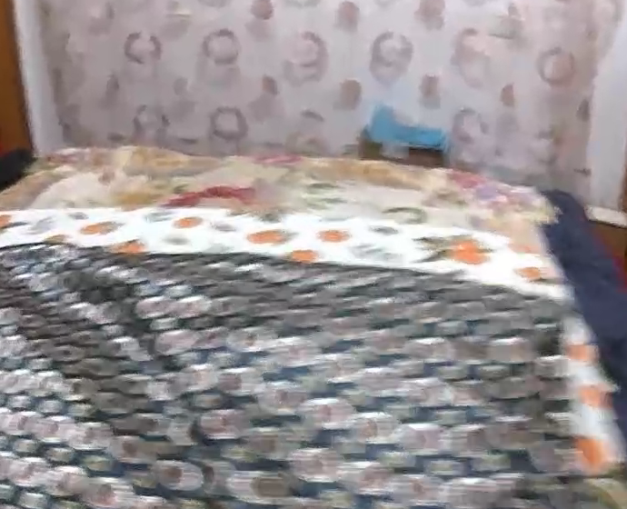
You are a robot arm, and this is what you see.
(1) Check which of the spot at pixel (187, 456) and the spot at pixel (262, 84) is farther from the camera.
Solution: The spot at pixel (262, 84), by depth.
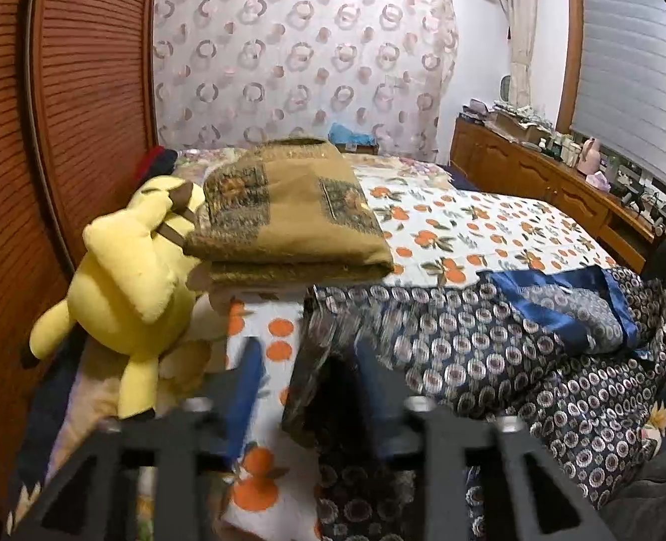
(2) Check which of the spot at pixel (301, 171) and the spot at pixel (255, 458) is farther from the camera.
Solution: The spot at pixel (301, 171), by depth.
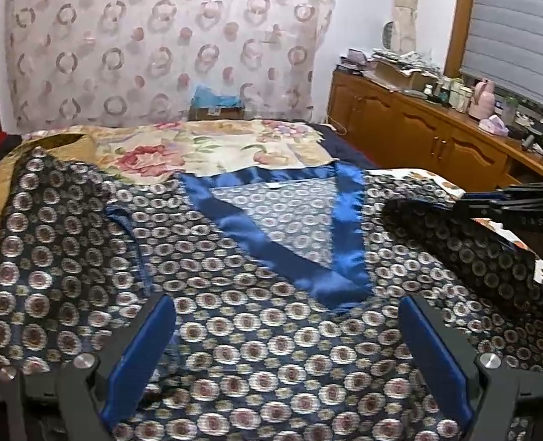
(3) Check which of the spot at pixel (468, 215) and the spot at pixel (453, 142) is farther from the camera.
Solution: The spot at pixel (453, 142), by depth.
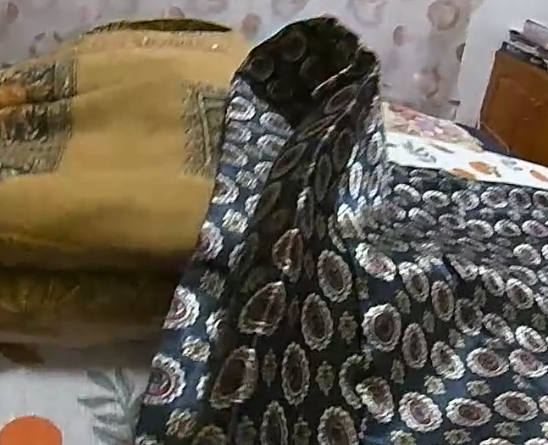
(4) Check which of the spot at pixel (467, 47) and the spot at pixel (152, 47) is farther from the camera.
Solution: The spot at pixel (467, 47), by depth.
